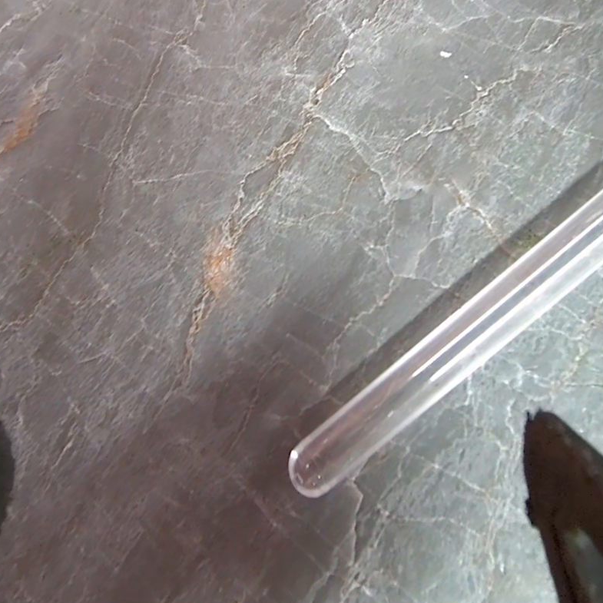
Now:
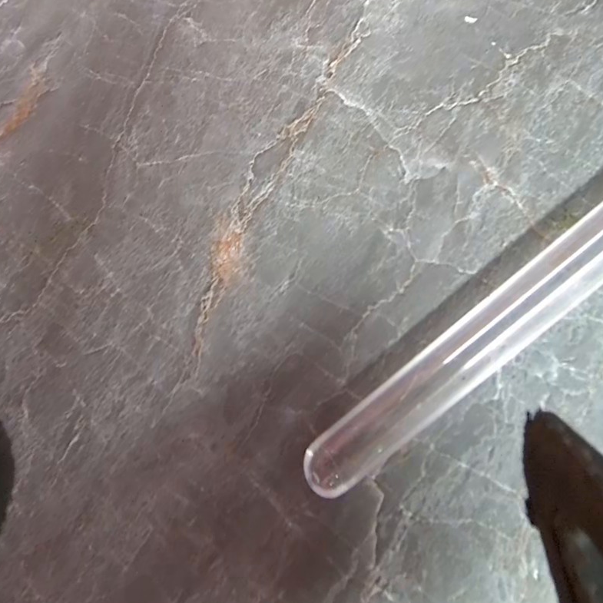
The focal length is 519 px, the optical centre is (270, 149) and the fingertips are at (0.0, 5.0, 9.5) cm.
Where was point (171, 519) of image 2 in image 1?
[161, 521]
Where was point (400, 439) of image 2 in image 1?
[378, 442]
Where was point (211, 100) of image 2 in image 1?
[205, 122]
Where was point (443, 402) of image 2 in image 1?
[418, 407]
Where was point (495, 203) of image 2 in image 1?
[466, 223]
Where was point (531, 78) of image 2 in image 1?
[500, 109]
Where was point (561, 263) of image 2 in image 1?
[526, 279]
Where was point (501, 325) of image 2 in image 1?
[470, 335]
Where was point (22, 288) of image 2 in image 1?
[19, 299]
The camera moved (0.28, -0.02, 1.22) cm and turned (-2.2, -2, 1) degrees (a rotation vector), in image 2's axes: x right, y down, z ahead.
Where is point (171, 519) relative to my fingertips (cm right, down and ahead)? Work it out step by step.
Match in image 1: (161, 521)
Lens distortion: small
Corrected for the turn = (161, 521) rotated by (2.2, 2, -1) degrees = (188, 491)
Parallax in y = 491 - 519 = -28 px
Pixels from centre = 491 - 149 = 342 px
Depth = (focal length × move down - pixels from centre × move ahead) / parallax = (519 × (-0.02) - 342 × 1.22) / (-28) = (-10.38 - 417.24) / (-28) = -427.62 / (-28) = 15.3 cm
Right of the camera ≈ -2.9 cm
Down from the camera ≈ 10.3 cm
From the fingertips = (right, down, depth) - fingertips = (-2.9, 10.3, 15.3) - (0.0, 5.0, 9.5) = (-2.9, 5.3, 5.8) cm
Between the fingers? no
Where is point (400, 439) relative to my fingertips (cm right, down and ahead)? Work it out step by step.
Match in image 1: (378, 442)
Lens distortion: small
Corrected for the turn = (378, 442) rotated by (2.2, 2, -1) degrees = (399, 416)
Parallax in y = 416 - 439 = -23 px
Pixels from centre = 416 - 149 = 267 px
Depth = (focal length × move down - pixels from centre × move ahead) / parallax = (519 × (-0.02) - 267 × 1.22) / (-23) = (-10.38 - 325.74) / (-23) = -336.12 / (-23) = 14.6 cm
Right of the camera ≈ 3.7 cm
Down from the camera ≈ 7.7 cm
From the fingertips = (right, down, depth) - fingertips = (3.7, 7.7, 14.6) - (0.0, 5.0, 9.5) = (3.7, 2.7, 5.1) cm
Between the fingers? no
